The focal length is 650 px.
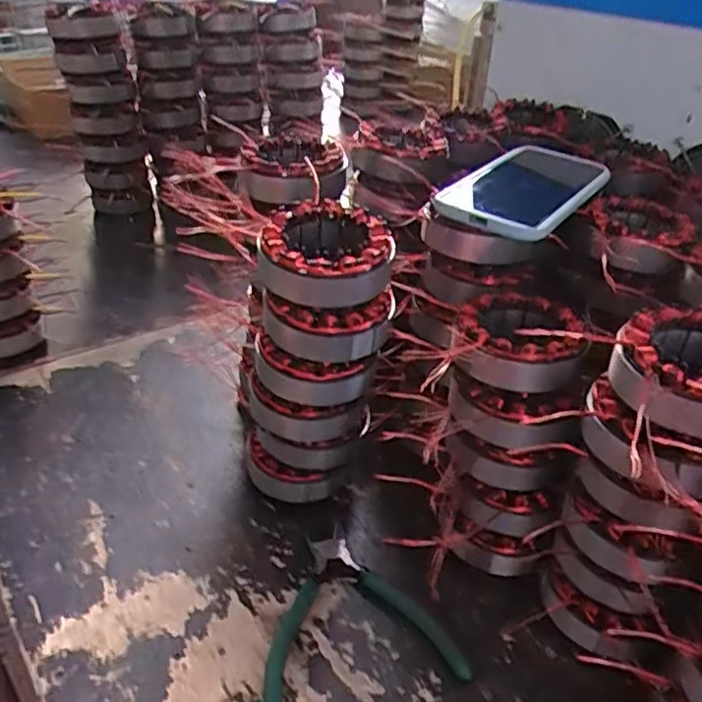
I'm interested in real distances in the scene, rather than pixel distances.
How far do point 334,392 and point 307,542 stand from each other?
12.8 cm

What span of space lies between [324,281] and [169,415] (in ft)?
0.971

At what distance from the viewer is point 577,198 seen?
0.475m

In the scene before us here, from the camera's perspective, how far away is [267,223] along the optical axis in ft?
1.407

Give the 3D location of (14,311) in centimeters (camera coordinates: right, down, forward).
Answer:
(-32.8, -3.9, 63.3)

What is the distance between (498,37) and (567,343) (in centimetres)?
49.7

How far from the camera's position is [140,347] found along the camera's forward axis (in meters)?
0.683

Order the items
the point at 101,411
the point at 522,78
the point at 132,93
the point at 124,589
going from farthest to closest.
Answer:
the point at 132,93
the point at 522,78
the point at 101,411
the point at 124,589

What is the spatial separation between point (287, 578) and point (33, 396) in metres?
0.315

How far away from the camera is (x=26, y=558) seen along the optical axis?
0.465 meters

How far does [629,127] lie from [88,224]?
0.784 metres

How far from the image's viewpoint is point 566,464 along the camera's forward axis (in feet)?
1.454

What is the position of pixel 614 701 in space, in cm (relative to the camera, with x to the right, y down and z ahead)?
(16.6, 22.1, 40.9)

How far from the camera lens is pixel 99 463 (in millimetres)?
554

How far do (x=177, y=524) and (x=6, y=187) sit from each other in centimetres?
38.5

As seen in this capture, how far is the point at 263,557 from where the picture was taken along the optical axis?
1.581 feet

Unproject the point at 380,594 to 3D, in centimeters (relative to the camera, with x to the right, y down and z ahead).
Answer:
(2.2, 17.5, 46.7)

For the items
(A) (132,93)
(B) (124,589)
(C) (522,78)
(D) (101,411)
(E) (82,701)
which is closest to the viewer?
(E) (82,701)

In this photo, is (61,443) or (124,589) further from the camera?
(61,443)

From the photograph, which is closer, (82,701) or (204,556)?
(82,701)

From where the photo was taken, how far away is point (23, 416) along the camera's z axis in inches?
23.30

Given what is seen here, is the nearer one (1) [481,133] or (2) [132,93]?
(1) [481,133]

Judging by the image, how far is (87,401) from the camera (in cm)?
61.5
